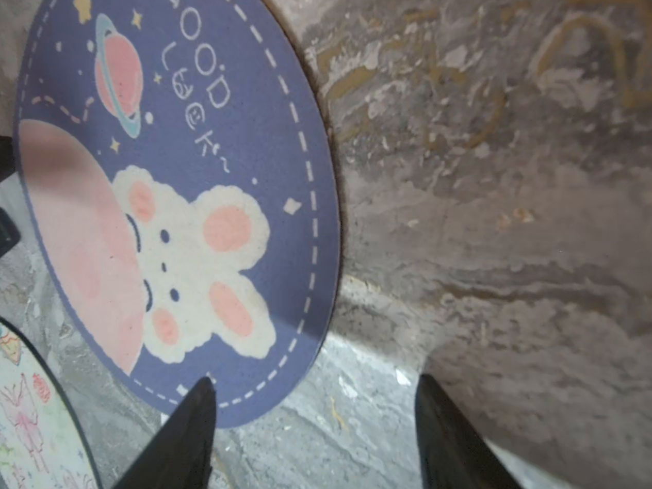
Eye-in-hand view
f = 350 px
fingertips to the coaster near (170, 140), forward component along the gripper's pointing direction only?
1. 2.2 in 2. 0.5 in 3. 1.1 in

1

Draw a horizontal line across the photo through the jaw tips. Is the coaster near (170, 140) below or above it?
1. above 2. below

1

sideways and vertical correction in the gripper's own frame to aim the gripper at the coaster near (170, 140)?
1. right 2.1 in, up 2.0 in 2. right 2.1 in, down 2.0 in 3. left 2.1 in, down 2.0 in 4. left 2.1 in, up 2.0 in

4

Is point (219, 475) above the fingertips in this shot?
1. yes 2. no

2

